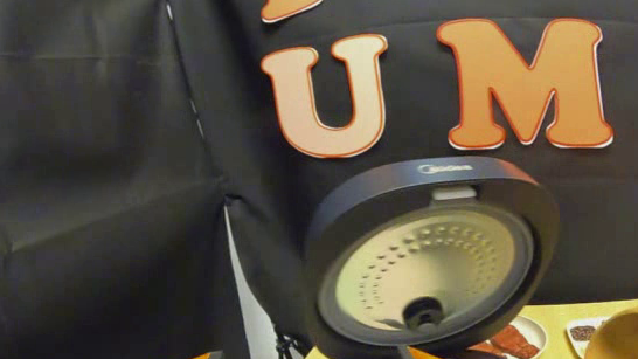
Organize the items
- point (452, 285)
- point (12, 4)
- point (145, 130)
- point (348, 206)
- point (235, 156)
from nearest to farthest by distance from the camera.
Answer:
point (348, 206) < point (452, 285) < point (12, 4) < point (145, 130) < point (235, 156)

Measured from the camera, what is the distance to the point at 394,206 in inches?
10.05

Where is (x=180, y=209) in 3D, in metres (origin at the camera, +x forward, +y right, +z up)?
(0.905, -0.353, -0.086)

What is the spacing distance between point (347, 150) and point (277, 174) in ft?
0.813

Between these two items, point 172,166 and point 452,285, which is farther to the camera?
point 172,166

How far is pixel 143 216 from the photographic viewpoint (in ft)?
2.566

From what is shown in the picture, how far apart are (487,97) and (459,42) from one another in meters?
0.144

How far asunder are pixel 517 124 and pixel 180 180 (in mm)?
820

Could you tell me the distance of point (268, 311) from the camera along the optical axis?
3.844 feet

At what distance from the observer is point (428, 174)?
0.254 m

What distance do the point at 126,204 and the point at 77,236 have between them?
15.9 cm

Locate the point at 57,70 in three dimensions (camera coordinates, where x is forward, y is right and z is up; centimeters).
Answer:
(60.7, -53.4, 26.6)

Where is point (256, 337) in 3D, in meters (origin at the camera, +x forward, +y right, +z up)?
(1.212, -0.218, -0.639)

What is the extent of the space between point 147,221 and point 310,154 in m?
0.443

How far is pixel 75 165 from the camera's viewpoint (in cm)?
63.3

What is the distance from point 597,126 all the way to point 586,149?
0.197ft

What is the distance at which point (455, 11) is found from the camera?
700mm

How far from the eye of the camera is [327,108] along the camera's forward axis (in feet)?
2.935

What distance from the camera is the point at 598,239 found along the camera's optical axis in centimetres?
64.9

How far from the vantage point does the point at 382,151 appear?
2.790ft

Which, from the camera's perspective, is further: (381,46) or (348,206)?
(381,46)

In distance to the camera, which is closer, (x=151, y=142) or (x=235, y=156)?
(x=151, y=142)

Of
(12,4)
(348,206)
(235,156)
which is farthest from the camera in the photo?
(235,156)
